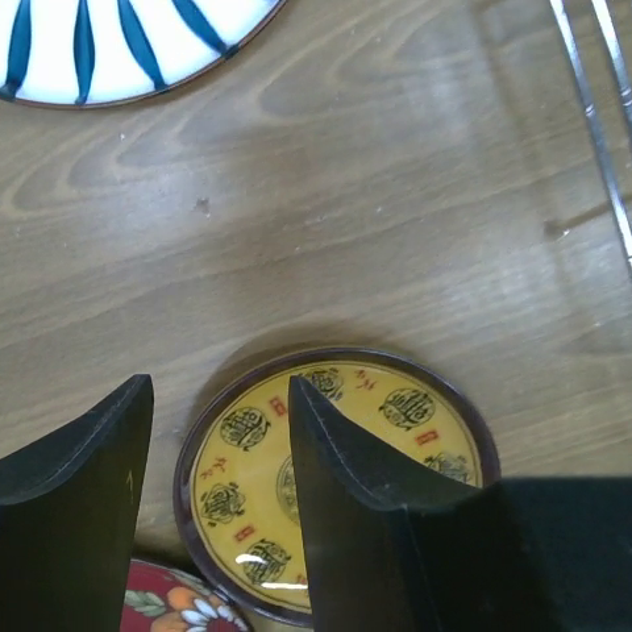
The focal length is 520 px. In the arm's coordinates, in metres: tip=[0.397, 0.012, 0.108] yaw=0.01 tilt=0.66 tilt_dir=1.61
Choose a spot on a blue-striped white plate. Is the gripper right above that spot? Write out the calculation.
Blue-striped white plate: pixel (41, 52)
Where the gripper would land: (232, 322)
Error right in the image ≈ -0.071 m
Error up in the image ≈ 0.110 m
Image right, in the arm's axes = (cos(yaw), sin(yaw)) = (cos(0.01), sin(0.01)) = (1.000, 0.010)
Image up, in the arm's axes = (-sin(yaw), cos(yaw)) = (-0.010, 1.000)
Move = error right · image right + error up · image up = -0.071 · (1.000, 0.010) + 0.110 · (-0.010, 1.000) = (-0.072, 0.109) m
Target = tip + move = (0.397, 0.012) + (-0.072, 0.109) = (0.325, 0.121) m
Length of the move = √((-0.072)² + 0.109²) = 0.131 m
Lined up (within 0.02 m)? 0.131 ≥ 0.02, so no
